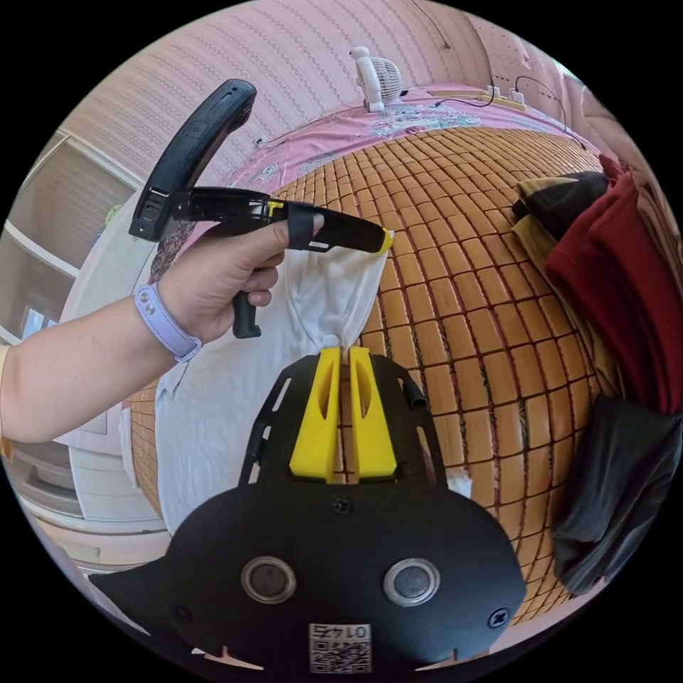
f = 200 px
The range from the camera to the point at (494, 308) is 0.159 meters.
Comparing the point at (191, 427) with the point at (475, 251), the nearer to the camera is the point at (475, 251).
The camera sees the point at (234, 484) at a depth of 0.227 meters.
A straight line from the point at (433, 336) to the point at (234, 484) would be 0.325 meters long.
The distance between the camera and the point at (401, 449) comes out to 0.063 meters.
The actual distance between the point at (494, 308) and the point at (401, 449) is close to 0.177 meters.
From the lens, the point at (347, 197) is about 0.296 meters away.
